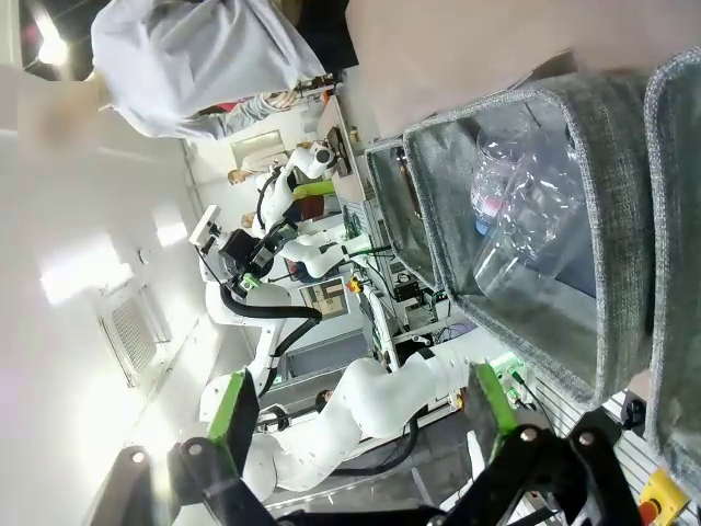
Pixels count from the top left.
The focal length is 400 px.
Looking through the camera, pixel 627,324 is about 20 cm away.
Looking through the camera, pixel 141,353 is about 258 cm away.
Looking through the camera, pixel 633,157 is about 18 cm away.
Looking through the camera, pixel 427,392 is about 77 cm away.
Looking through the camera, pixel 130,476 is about 8 cm away.
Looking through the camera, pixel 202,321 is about 389 cm away.
